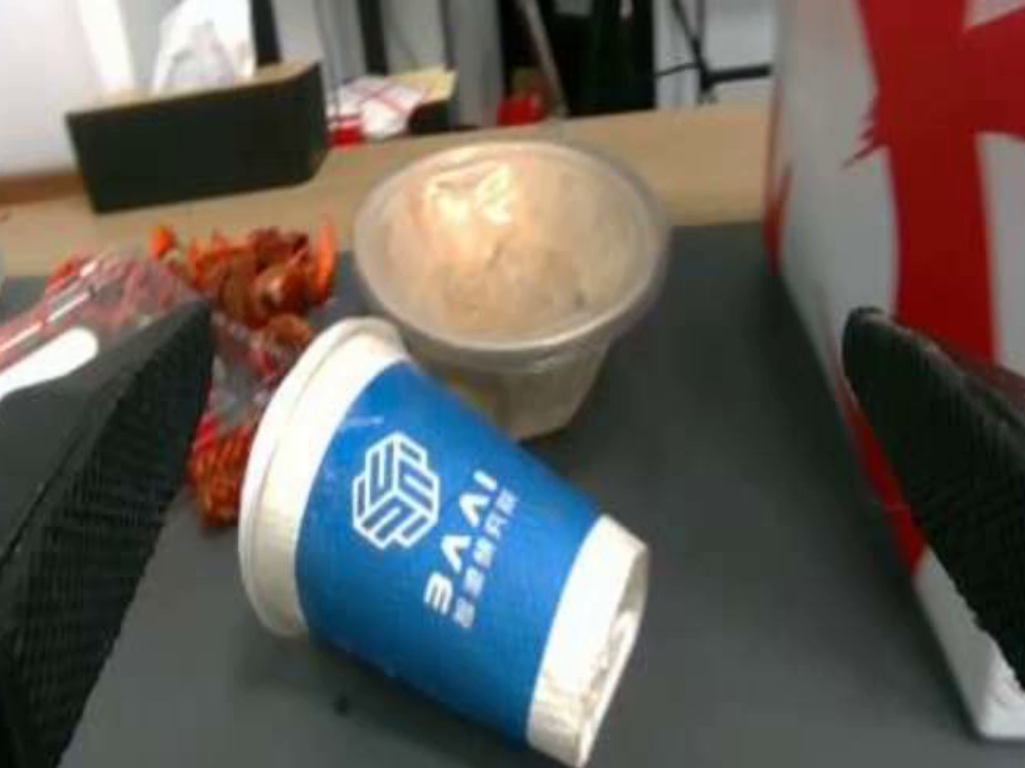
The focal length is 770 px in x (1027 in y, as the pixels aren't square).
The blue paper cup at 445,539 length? 13.5cm.
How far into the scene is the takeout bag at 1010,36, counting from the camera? 17.4cm.
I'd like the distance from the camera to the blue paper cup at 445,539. 23.4cm.
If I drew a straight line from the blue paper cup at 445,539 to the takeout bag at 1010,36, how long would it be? 17.6cm.
